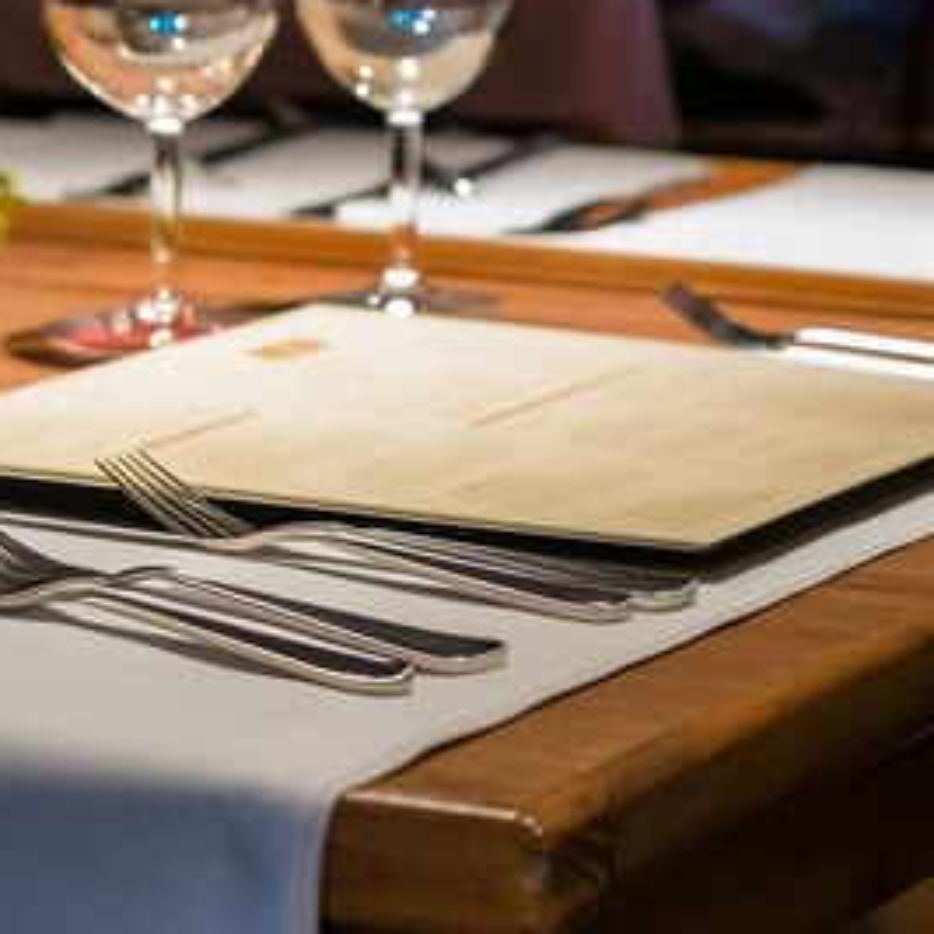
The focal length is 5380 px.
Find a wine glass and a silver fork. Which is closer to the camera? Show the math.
Wine glass: pixel (155, 1), depth: about 190.6 cm
Silver fork: pixel (393, 554), depth: about 166.2 cm
Compare the depths: 166.2 < 190.6
Closer: silver fork
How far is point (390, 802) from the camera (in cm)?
152.6
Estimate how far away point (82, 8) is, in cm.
191.1
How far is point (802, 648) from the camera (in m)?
1.62
